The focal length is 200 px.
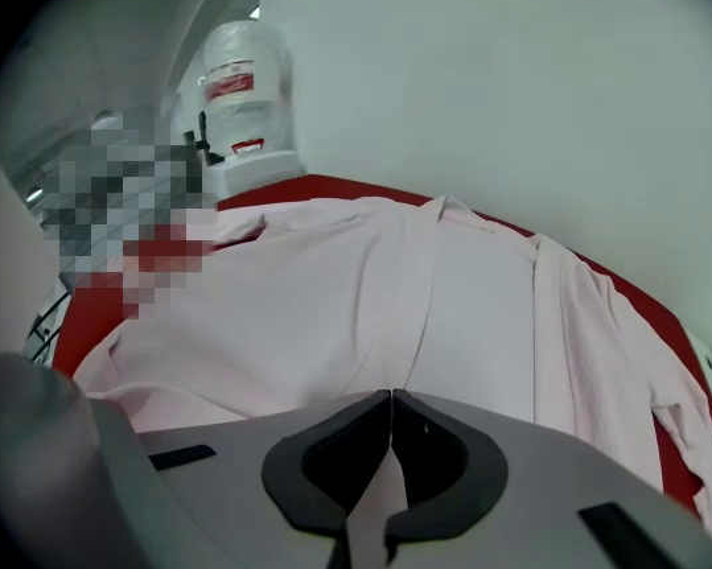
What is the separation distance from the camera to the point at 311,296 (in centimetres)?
17.5

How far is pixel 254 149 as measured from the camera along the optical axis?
573mm

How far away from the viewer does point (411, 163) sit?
0.444 meters

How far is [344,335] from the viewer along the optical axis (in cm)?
14.3

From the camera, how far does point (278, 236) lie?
0.255 meters

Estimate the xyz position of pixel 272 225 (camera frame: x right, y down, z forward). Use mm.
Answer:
(-120, -85, 278)

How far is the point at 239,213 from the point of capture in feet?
1.209

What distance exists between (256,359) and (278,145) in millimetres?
760

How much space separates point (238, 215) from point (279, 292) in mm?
265

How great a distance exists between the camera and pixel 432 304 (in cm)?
16.1

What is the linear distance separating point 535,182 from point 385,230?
1.099 feet

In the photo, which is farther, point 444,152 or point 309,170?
point 309,170

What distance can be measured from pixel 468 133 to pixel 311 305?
45.6 cm

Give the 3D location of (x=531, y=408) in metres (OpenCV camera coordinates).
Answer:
(0.116, 0.085, 0.088)

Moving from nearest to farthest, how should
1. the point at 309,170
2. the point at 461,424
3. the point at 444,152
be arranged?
the point at 461,424, the point at 444,152, the point at 309,170

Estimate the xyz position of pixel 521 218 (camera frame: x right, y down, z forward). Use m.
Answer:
(0.347, -0.149, 0.329)

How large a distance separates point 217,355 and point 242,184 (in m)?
0.604

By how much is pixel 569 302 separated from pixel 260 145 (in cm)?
85.3

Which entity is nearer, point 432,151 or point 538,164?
point 538,164

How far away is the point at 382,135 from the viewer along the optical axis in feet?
1.491

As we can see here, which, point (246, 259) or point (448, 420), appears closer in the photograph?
point (448, 420)

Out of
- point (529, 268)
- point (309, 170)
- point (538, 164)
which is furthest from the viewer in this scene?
point (309, 170)

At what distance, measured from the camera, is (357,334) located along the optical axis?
0.142 metres
